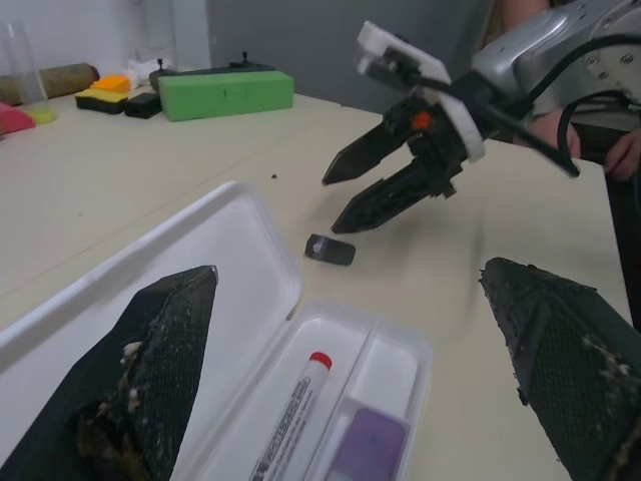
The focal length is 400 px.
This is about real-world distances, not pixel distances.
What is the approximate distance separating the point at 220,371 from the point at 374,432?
0.269ft

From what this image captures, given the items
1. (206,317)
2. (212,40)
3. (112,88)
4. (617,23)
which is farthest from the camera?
(212,40)

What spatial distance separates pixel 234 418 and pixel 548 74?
0.272 m

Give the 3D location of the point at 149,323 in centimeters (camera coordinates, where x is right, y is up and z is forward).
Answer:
(-2.9, -1.3, 6.8)

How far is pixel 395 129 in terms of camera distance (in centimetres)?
28.7

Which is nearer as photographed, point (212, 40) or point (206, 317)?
point (206, 317)

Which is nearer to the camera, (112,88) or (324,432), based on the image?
(324,432)

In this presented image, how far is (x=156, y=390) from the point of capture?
6.6 cm

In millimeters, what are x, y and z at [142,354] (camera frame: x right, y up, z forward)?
(-28, -17, 62)

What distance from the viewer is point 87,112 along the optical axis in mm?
579

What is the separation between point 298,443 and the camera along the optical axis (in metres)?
0.195

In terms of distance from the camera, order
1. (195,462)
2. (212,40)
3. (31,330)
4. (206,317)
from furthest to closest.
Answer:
1. (212,40)
2. (195,462)
3. (31,330)
4. (206,317)

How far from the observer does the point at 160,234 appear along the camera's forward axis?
0.178 m

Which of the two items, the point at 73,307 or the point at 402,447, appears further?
the point at 402,447

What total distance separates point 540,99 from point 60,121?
1.909 feet

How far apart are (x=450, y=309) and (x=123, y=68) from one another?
0.764 m

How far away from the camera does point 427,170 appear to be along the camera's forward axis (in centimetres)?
26.4

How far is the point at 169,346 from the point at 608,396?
0.238 feet

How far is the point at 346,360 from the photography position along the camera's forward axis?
0.236m

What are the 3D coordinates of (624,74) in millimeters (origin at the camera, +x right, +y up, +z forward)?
(180, 101, 230)

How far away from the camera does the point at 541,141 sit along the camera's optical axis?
23.3 cm

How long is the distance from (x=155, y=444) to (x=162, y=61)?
2.353 ft

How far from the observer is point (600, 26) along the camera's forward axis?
0.741 feet
